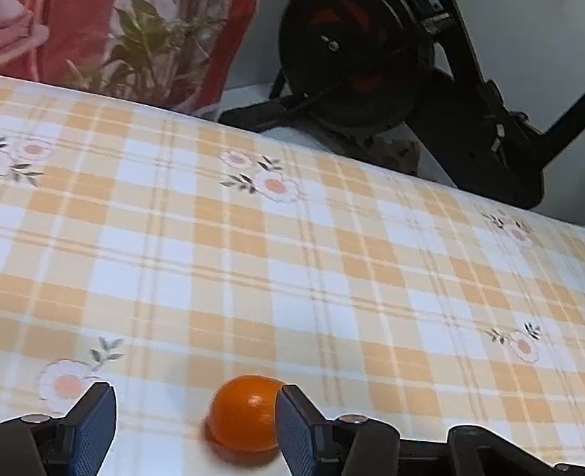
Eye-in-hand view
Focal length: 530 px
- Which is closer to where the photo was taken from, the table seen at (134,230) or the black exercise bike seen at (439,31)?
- the table
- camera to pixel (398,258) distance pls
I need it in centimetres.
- 39 cm
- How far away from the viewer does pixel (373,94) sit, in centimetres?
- 136 cm
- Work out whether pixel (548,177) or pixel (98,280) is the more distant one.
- pixel (548,177)
